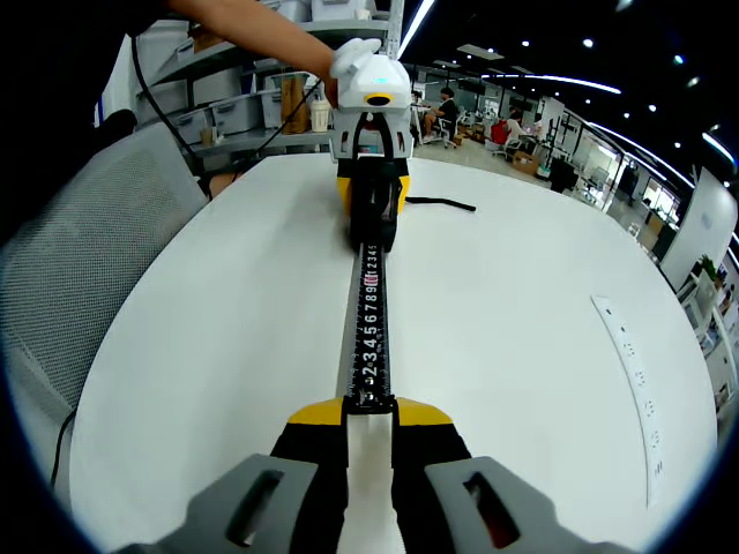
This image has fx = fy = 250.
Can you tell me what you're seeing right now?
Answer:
I see a black measuring tape stretched across a white table between my gripper and another device held by a person, with an office in the background.
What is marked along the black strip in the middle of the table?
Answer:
It has a row of mostly white numbers with small ruler lines along its edges.
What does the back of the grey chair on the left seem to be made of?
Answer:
Woven mesh fabric
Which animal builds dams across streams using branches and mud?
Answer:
The beaver
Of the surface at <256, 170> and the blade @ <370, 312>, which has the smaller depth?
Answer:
the blade @ <370, 312>
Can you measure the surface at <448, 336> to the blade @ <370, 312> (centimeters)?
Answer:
6.5 cm
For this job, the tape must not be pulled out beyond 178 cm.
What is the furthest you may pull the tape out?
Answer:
178 cm
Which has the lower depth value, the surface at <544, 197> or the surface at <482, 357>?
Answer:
the surface at <482, 357>
